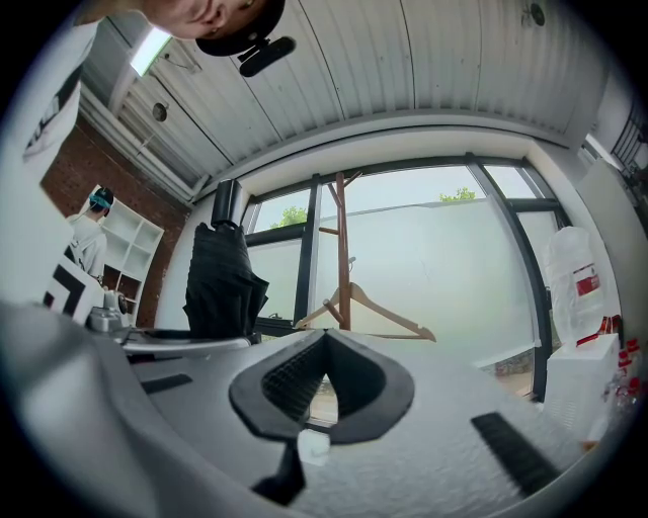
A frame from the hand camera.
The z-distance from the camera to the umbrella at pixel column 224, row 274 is 11.7 cm.
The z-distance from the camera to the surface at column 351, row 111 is 114.9 cm.
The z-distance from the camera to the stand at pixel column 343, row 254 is 42.6 cm.
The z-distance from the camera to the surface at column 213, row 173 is 175.2 cm.
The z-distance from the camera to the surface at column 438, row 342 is 71.0 cm.
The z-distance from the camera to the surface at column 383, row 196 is 127.9 cm.
